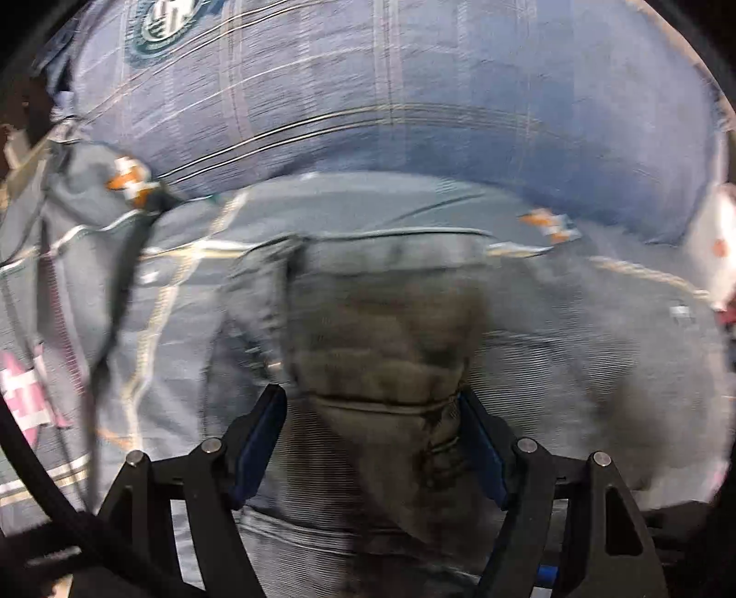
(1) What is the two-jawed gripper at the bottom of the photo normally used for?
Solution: Grasping and holding objects
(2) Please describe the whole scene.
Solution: Two dark gripper jaws reach in from the bottom over a grey fabric item with visible stitching and a darker, folded patch in the middle. Behind it is a puffy blue plaid fabric item with a round emblem near its top left. More grey fabric with pink and orange details lies on the left.
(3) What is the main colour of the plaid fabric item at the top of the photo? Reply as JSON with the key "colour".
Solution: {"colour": "blue"}
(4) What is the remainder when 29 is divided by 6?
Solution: The remainder is 5
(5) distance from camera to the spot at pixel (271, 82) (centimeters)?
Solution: 19.6
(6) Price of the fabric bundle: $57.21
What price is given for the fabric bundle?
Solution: The fabric bundle is priced at $57.21.
